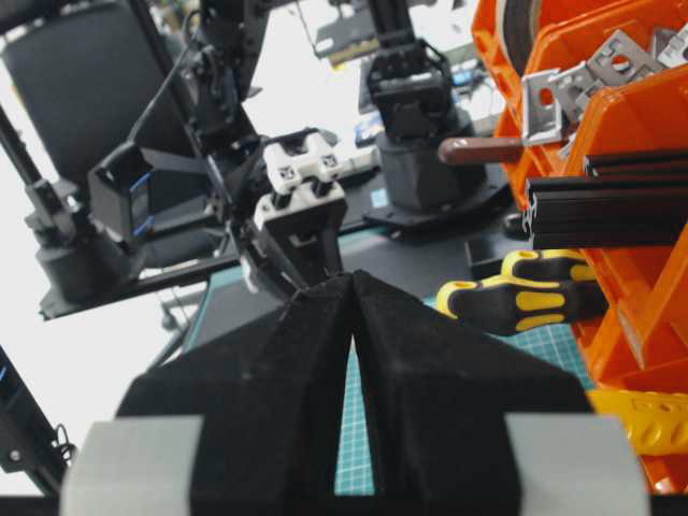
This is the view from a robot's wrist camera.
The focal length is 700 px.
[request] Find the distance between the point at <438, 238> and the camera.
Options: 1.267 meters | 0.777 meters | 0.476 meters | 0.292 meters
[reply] 0.777 meters
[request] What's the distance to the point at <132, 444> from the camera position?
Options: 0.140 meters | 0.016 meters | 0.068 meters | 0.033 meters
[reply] 0.068 meters
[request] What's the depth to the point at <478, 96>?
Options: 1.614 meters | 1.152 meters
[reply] 1.152 meters
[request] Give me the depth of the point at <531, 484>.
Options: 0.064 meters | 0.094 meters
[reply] 0.064 meters
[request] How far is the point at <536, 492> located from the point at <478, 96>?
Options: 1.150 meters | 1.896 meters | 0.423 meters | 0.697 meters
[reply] 1.150 meters
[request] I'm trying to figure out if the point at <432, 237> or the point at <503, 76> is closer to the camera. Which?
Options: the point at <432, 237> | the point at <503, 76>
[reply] the point at <503, 76>
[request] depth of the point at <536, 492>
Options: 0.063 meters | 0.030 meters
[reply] 0.063 meters
